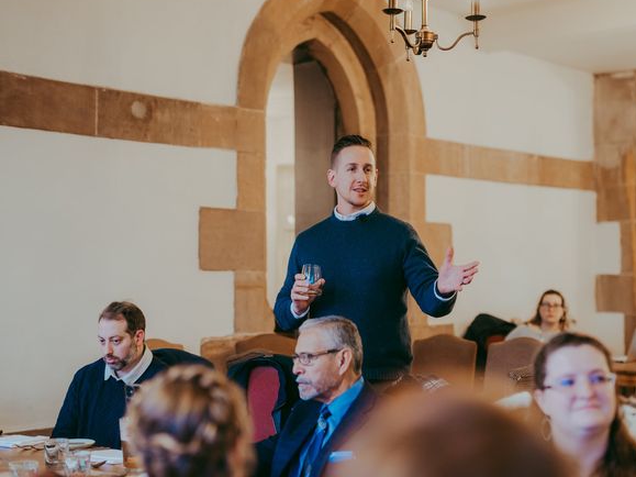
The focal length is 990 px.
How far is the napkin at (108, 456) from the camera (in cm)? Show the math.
Endpoints: (90, 456), (122, 456)
Real size ~ 10.7 cm
Size in pixels = 122 - 90 = 32 px
Depth = focal length * real size / size in pixels = 990 * 10.7 / 32 = 331.0 cm
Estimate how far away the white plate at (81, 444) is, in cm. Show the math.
Endpoints: (68, 444), (95, 442)
Real size ~ 9.3 cm
Size in pixels = sqrt((95 - 68)**2 + (444 - 442)**2) = 27 px
Depth = focal length * real size / size in pixels = 990 * 9.3 / 27 = 341.0 cm
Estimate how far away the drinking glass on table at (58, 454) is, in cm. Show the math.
Endpoints: (53, 438), (53, 466)
Real size ~ 8.9 cm
Size in pixels = 466 - 438 = 28 px
Depth = focal length * real size / size in pixels = 990 * 8.9 / 28 = 314.7 cm
